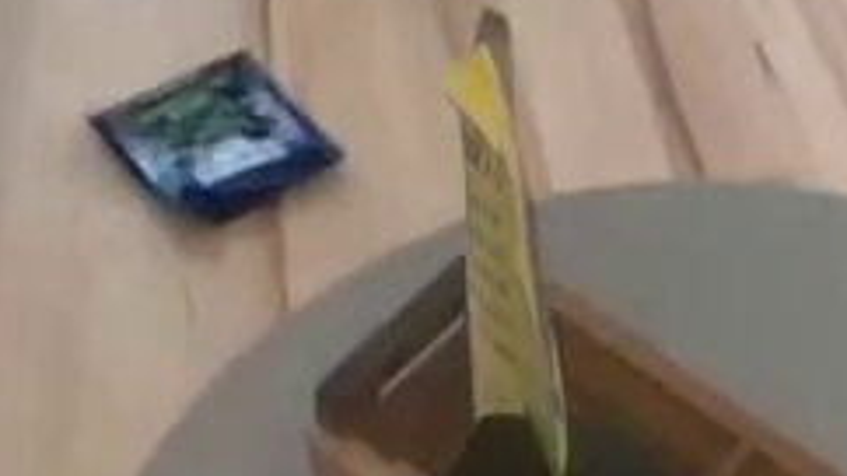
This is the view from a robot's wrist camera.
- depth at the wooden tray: 281 mm
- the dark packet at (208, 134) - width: 60 mm
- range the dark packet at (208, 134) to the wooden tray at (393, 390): 153 mm
